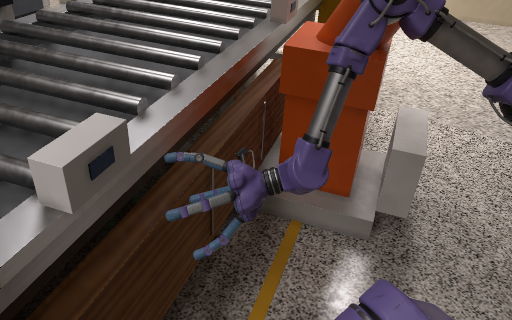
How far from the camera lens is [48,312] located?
1.133 meters

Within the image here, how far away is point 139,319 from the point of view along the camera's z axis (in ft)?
4.864

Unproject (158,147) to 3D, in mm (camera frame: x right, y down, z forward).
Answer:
(-341, -44, 1523)

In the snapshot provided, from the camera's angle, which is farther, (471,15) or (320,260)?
(471,15)

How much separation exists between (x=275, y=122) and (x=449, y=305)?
55.07 inches

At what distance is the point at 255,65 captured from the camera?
2.479 meters

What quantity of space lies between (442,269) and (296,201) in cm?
84.5

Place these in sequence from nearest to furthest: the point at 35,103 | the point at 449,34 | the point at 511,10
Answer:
the point at 449,34 → the point at 35,103 → the point at 511,10

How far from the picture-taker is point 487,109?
402.5 cm

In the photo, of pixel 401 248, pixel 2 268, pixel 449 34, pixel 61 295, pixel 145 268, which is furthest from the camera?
pixel 401 248

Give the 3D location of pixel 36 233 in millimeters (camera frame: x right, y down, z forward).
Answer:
(-508, 170, 1008)

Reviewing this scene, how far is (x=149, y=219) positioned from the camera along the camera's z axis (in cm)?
145.8

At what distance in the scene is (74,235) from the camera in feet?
3.867

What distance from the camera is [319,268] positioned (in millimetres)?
2246

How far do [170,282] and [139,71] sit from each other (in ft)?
2.744

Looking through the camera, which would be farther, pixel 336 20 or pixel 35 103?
pixel 336 20

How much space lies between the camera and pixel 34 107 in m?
1.824

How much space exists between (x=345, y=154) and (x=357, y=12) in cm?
158.9

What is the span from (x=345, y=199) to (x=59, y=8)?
2035 mm

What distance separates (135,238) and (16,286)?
410 millimetres

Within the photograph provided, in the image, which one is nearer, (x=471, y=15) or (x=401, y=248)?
(x=401, y=248)

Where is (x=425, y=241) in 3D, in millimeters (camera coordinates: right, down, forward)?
(960, 461, 2465)

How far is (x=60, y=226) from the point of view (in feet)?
3.525
